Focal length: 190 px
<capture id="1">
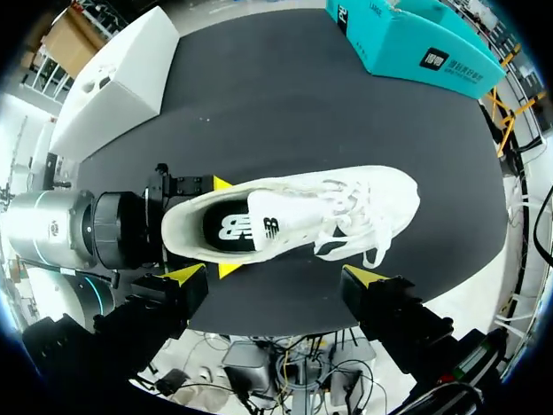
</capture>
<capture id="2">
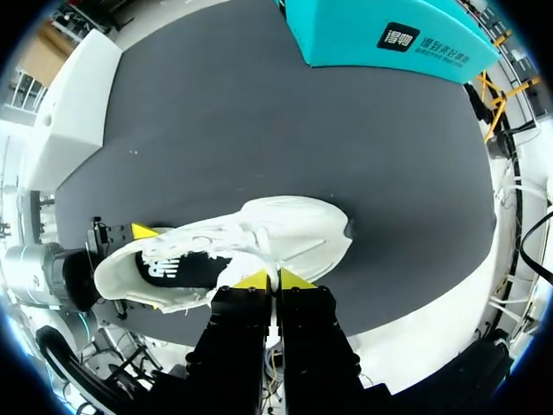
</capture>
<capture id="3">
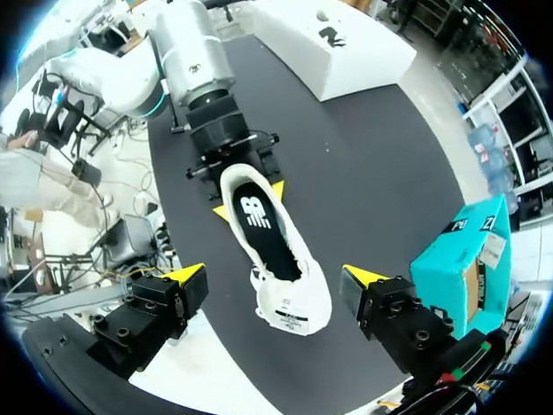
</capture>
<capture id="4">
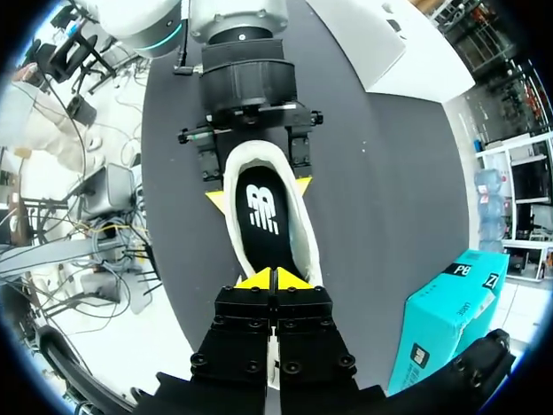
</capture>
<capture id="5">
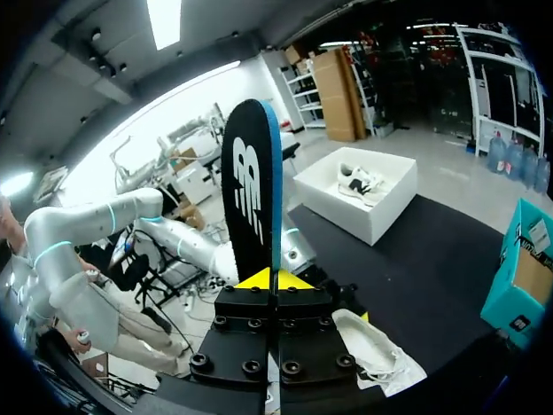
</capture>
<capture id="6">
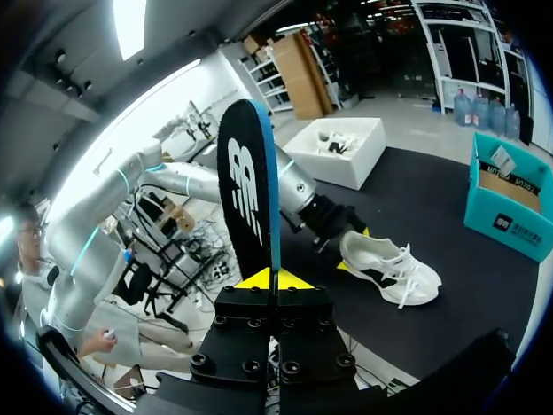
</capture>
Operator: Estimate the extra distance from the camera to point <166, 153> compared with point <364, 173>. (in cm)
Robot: 291.8
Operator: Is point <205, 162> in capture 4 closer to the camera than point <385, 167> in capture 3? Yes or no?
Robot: Yes.
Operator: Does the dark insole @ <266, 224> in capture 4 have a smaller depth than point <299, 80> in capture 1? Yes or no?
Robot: Yes.
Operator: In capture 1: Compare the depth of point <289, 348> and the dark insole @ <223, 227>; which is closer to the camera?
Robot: dark insole @ <223, 227>
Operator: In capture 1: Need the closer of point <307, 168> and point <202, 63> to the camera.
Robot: point <307, 168>
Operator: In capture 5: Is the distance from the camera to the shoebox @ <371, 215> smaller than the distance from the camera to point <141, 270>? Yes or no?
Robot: Yes.
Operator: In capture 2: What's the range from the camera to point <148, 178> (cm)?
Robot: 23.5
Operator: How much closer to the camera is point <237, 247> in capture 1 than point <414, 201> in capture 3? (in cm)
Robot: 12.0
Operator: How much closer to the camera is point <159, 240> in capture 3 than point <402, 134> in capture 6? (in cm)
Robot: 96.3
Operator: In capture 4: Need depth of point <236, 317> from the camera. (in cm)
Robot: 7.4
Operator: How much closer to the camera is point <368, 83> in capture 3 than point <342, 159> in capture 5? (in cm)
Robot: 43.8
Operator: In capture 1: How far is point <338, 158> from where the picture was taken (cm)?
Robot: 24.4
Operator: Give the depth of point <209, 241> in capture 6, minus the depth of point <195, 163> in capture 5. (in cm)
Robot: -159.2
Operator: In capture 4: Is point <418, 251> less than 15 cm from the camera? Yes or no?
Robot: No.
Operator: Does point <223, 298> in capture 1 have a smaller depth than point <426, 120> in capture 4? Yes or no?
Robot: Yes.
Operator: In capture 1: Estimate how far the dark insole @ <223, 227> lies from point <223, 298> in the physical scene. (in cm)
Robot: 11.8
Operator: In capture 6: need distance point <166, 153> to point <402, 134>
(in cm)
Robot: 440.6
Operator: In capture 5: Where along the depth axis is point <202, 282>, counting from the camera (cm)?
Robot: 174.6
